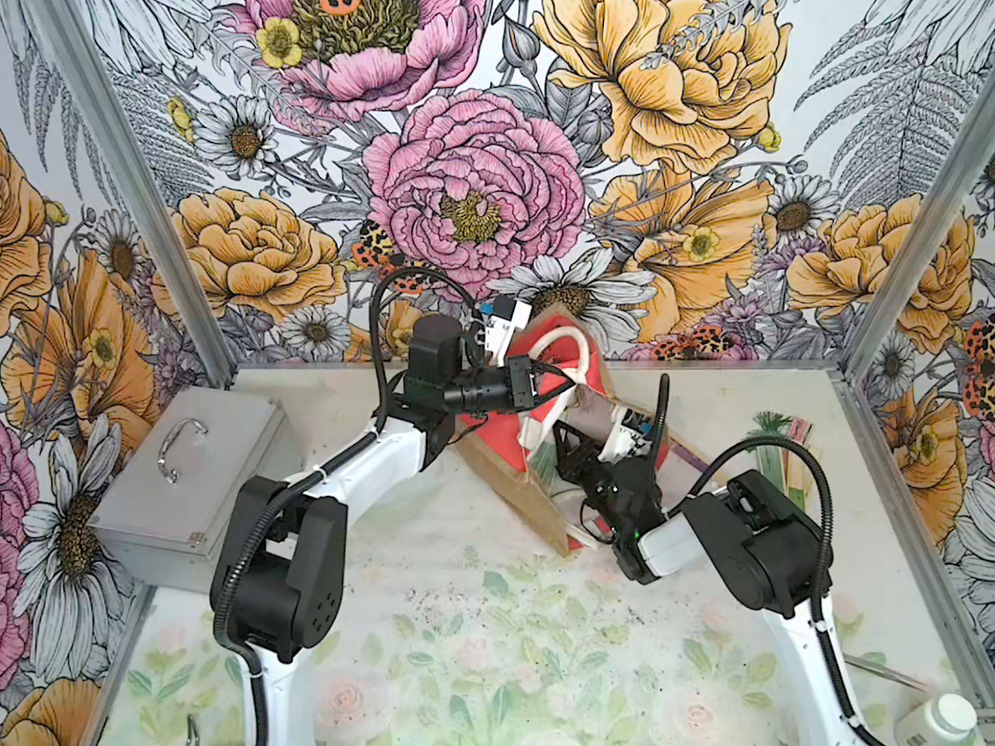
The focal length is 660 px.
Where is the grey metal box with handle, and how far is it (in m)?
(219, 443), 0.924 m
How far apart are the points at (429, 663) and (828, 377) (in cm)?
87.8
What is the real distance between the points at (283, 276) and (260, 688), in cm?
75.4
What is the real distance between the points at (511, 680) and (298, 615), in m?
0.417
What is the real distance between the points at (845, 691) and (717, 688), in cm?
23.9
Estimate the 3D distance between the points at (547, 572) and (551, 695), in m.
0.176
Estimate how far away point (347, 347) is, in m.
1.244
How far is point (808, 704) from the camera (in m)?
0.646
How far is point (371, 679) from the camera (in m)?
0.871
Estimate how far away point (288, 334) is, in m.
1.226
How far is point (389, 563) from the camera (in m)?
0.981
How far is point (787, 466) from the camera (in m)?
1.074
